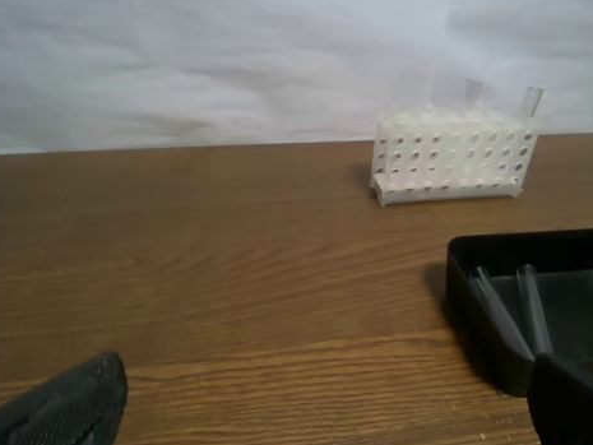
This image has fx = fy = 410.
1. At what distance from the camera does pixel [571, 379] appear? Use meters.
0.078 m
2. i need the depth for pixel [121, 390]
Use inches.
3.9 in
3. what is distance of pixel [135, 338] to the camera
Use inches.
12.3 in
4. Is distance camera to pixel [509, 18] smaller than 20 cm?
No
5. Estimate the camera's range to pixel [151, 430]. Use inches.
10.0 in
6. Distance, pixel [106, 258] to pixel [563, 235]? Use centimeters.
41.6 cm
